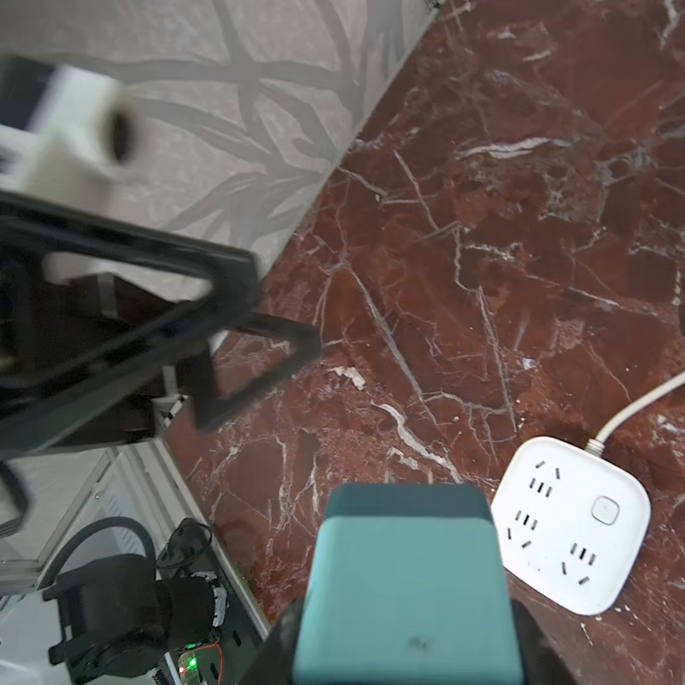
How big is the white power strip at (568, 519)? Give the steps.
True span ≈ 9.8 cm
Edge pixels: (536, 590), (597, 457)
Span in the image = √((597 − 536)² + (590 − 457)²) = 146 px
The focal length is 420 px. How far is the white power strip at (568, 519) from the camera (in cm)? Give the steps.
Depth = focal length × true span / span in the image = 420 × 9.8 / 146 = 28.2 cm
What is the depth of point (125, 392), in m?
0.115
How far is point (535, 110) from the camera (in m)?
0.445
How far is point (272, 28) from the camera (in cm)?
51.9
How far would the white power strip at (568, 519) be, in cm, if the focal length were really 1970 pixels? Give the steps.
Depth = focal length × true span / span in the image = 1970 × 9.8 / 146 = 132.2 cm
